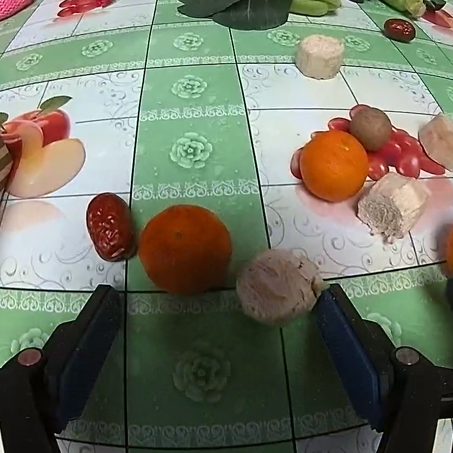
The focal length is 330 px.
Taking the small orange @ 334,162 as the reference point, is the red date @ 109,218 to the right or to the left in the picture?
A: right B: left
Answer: B
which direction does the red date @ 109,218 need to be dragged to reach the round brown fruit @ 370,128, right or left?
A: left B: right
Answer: B
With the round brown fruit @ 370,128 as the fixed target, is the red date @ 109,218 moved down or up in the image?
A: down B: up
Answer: B
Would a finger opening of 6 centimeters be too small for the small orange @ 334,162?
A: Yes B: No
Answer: B
